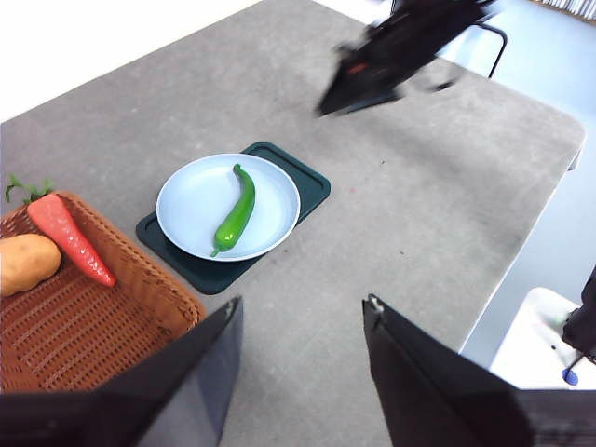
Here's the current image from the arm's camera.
### what is distance of the blue plate located at x=187, y=199 to the camera
63.2 centimetres

### How much deeper does the dark green tray located at x=303, y=182 sit in the image than the yellow-orange fruit located at x=27, y=264?
18.7 centimetres

### If you stretched a string from the dark green tray located at x=303, y=182 straight to the pepper located at x=235, y=212, how long would it be?
13.0 centimetres

### the pepper located at x=235, y=212 or the spot at pixel x=277, y=431 nearer to camera
the spot at pixel x=277, y=431

### If I'm looking through this camera, how far away is the spot at pixel x=306, y=75?
85.9 centimetres

